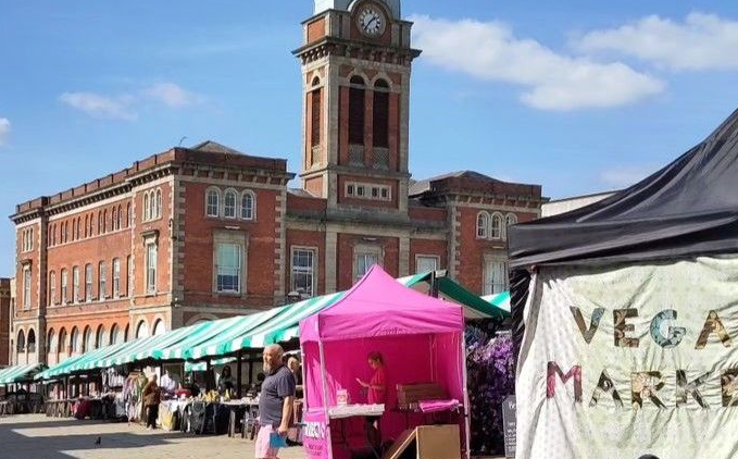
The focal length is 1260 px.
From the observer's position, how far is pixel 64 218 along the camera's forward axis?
76.8m

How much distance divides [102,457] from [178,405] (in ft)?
31.5

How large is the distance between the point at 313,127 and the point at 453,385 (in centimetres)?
4835

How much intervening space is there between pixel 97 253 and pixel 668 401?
6482cm

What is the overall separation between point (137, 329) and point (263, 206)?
355 inches

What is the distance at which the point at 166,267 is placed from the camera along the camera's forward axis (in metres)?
60.4

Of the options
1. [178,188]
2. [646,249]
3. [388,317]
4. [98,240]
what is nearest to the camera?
[646,249]

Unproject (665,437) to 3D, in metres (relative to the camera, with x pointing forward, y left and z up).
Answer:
(8.55, -2.01, -1.41)

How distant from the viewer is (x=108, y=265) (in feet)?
227

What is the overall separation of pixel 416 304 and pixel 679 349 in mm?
9862

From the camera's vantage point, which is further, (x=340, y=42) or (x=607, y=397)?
(x=340, y=42)

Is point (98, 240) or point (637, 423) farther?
point (98, 240)

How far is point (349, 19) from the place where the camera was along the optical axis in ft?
213

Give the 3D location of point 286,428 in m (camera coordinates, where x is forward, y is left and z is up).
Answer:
(12.71, 0.82, -1.97)

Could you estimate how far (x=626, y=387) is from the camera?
872 cm

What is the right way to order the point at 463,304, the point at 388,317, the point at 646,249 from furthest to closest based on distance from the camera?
the point at 463,304
the point at 388,317
the point at 646,249

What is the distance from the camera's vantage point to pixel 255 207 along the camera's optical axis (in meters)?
62.5

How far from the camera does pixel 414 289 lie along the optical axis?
21.4 meters

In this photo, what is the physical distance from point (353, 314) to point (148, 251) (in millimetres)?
46467

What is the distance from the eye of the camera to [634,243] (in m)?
8.56

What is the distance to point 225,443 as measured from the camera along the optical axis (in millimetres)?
24907

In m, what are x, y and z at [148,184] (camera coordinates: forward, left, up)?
(63.51, 10.98, 2.26)

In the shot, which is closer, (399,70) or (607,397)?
(607,397)
